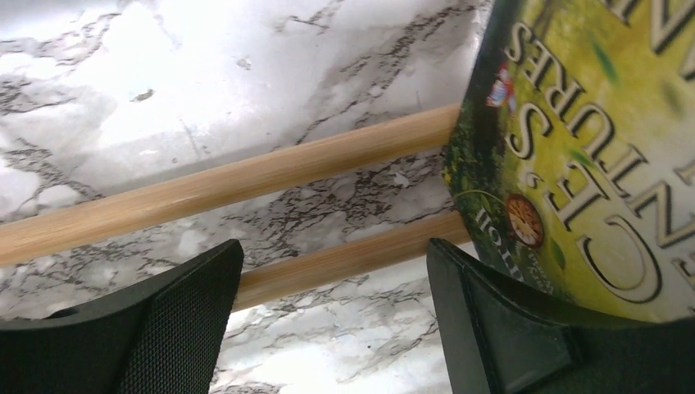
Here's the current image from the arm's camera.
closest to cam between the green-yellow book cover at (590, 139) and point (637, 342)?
point (637, 342)
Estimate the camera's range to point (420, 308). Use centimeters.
about 21.0 cm
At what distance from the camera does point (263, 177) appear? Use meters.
about 0.137 m
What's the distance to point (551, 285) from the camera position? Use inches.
about 4.0 in
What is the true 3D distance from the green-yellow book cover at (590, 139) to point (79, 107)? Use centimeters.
about 19.1 cm
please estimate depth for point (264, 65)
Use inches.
about 6.4 in
